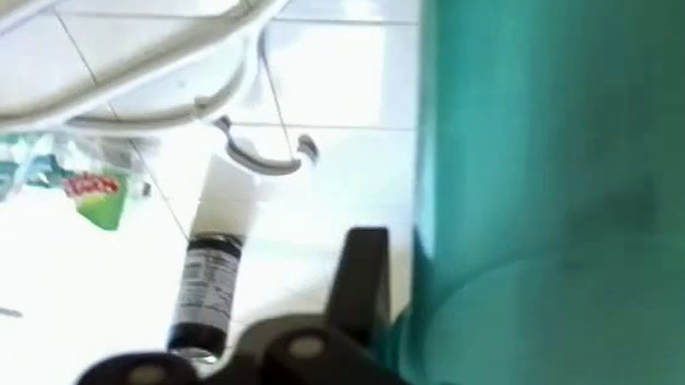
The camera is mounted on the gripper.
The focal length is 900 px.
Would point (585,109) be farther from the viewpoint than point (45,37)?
no
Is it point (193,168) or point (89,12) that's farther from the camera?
Point (193,168) sits farther back.
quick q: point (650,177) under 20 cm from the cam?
yes
